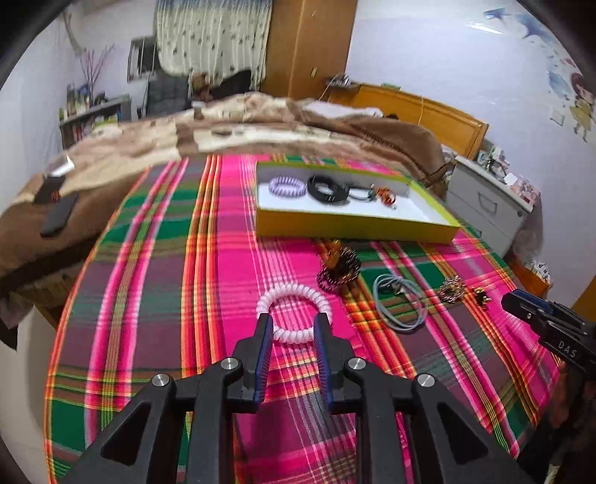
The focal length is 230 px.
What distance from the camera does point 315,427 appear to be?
10.8 cm

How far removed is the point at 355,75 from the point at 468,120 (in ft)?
3.955

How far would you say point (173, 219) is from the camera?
0.772 ft

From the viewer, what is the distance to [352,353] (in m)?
0.086

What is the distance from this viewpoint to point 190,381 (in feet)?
0.228

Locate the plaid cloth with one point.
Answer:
(168, 298)

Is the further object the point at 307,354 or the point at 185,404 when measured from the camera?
the point at 307,354

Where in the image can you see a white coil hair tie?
(294, 311)

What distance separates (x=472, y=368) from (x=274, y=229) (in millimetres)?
234

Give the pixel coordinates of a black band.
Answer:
(327,188)

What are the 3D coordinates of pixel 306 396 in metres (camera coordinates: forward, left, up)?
(0.124, -0.007, -0.084)

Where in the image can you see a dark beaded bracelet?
(339, 268)

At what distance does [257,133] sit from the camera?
0.771 meters

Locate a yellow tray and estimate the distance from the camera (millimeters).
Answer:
(354, 223), 235 millimeters

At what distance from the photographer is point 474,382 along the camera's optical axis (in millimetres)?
130

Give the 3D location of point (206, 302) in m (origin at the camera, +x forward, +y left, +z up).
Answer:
(0.164, 0.068, -0.032)

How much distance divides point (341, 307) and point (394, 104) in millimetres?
1714

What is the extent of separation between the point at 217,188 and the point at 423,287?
11.53 inches

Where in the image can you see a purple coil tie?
(286, 184)

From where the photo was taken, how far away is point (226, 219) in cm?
24.7

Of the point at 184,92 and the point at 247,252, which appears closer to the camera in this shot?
the point at 247,252

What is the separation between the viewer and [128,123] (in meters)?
1.000

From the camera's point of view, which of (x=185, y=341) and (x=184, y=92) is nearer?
(x=185, y=341)
